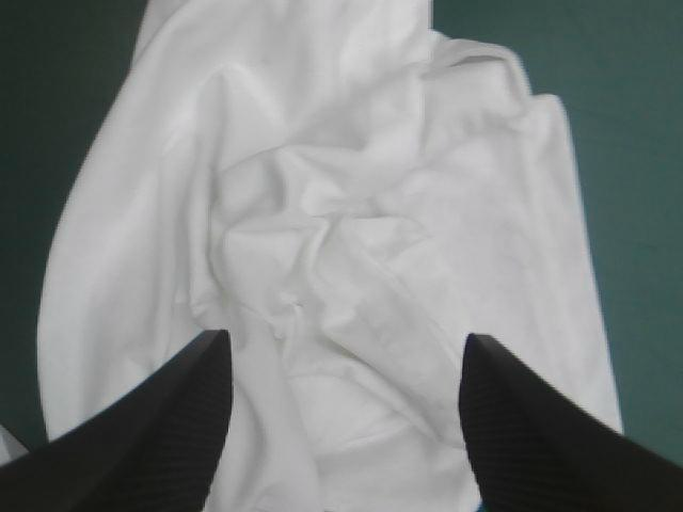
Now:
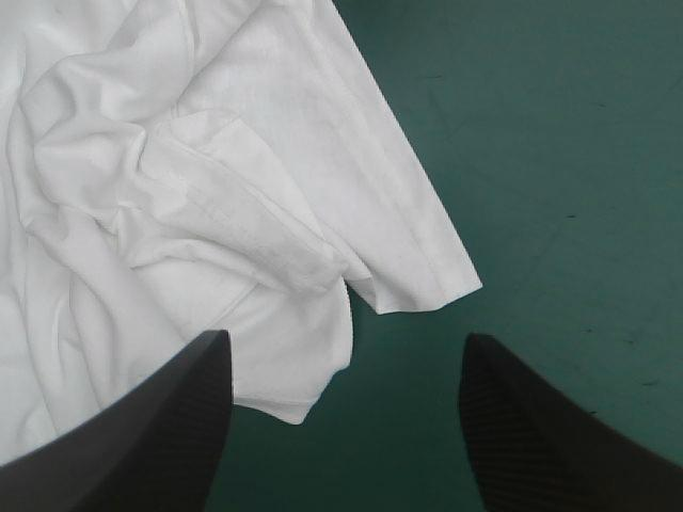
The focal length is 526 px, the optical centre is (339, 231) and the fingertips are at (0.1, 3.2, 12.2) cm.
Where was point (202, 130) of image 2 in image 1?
[386, 238]
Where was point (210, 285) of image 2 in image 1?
[353, 407]
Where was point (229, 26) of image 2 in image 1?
[455, 141]
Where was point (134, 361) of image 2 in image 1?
[271, 486]
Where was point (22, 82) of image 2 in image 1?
[218, 145]
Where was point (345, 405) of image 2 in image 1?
out of view
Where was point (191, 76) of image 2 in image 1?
[394, 182]
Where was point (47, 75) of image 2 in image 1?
[260, 157]
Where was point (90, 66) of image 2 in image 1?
[311, 161]
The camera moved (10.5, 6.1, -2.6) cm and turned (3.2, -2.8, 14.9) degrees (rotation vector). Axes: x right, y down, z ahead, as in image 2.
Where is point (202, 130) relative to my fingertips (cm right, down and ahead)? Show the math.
In image 1: (386, 238)
Lens distortion: small
Corrected for the turn = (386, 238) rotated by (-3.2, 2.8, -14.9) degrees = (416, 251)
Disparity in x = 416 - 202 = 214 px
Pixels from centre = 416 - 339 = 77 px
Depth = (focal length · move right - pixels from centre · move ahead) / disparity = (526 · 10.5 - 77 · (-2.6)) / 214 = (5523 - (-200.2)) / 214 = 5723.2 / 214 = 26.7 cm
Right of the camera = (x - centre x) · depth / focal length = (202 - 339) · 26.7 / 526 = -7.0 cm
Down from the camera = (y - centre y) · depth / focal length = (130 - 231) · 26.7 / 526 = -5.1 cm
Offset = (right, down, depth) - fingertips = (-7.0, -5.1, 26.7) - (0.1, 3.2, 12.2) = (-7.1, -8.3, 14.5) cm
Would closing now pinch that exact spot? no
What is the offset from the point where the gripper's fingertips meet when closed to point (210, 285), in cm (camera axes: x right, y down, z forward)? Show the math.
In image 1: (353, 407)
Lens distortion: small
Corrected for the turn = (353, 407) rotated by (-3.2, 2.8, -14.9) degrees = (429, 428)
Disparity in x = 429 - 210 = 219 px
Pixels from centre = 429 - 339 = 90 px
Depth = (focal length · move right - pixels from centre · move ahead) / disparity = (526 · 10.5 - 90 · (-2.6)) / 219 = (5523 - (-234)) / 219 = 5757 / 219 = 26.3 cm
Right of the camera = (x - centre x) · depth / focal length = (210 - 339) · 26.3 / 526 = -6.5 cm
Down from the camera = (y - centre y) · depth / focal length = (285 - 231) · 26.3 / 526 = 2.7 cm
Offset = (right, down, depth) - fingertips = (-6.5, 2.7, 26.3) - (0.1, 3.2, 12.2) = (-6.6, -0.5, 14.1) cm
Would closing now pinch that exact spot? no
